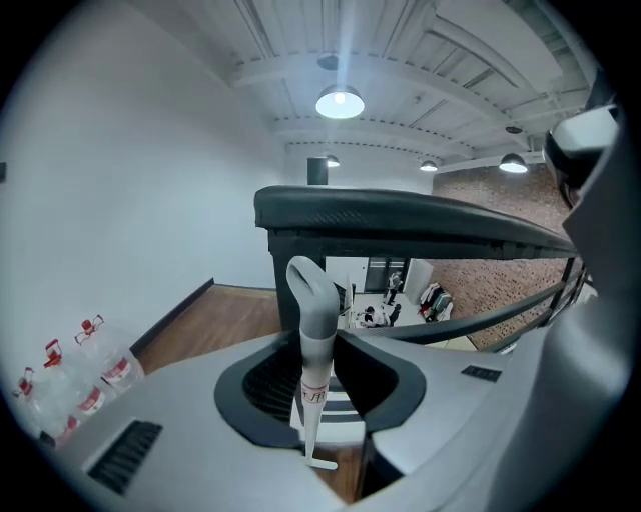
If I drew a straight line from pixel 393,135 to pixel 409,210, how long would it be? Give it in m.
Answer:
about 4.575 m
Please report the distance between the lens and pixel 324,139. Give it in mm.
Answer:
about 4396 mm
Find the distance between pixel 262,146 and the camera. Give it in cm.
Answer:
about 282.4 cm
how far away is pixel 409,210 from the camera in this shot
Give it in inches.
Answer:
about 6.4 in
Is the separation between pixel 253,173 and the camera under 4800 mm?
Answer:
yes
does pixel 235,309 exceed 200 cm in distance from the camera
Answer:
no
